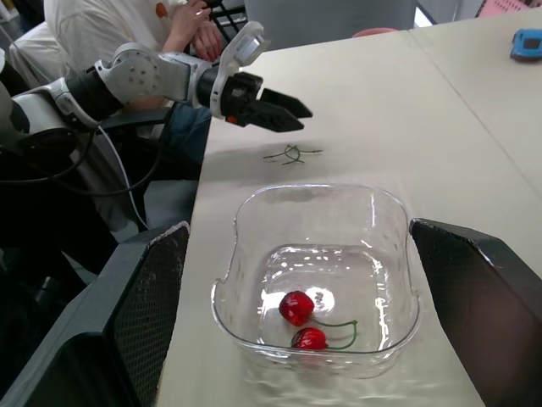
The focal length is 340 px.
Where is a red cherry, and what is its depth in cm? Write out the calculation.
Location: (296, 307)
Opposite edges: (285, 296), (308, 319)
Size in the image = √((308 − 285)² + (319 − 296)²) = 33 px
Actual size ≈ 2.8 cm
Depth = focal length × actual size / size in the image = 340 × 2.8 / 33 = 28.8 cm
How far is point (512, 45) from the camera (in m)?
0.567
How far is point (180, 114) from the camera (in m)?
0.961
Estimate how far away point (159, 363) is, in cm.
7.1
